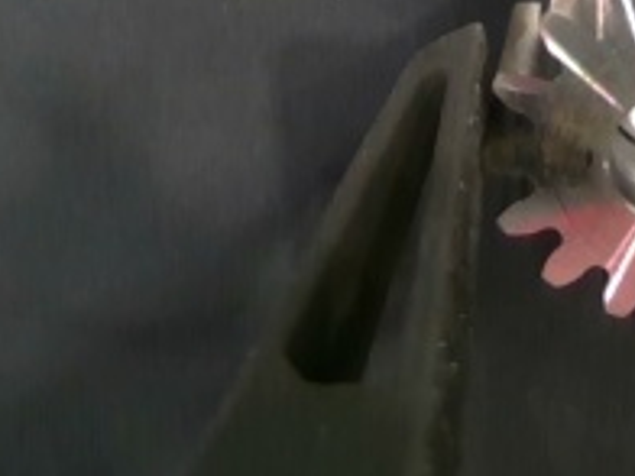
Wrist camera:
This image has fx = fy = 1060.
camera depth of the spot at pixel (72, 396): 20.9 cm
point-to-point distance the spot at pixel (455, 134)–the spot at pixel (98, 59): 9.1 cm
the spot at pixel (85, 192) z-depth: 18.8 cm
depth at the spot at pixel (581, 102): 10.4 cm
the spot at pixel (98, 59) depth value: 17.6 cm
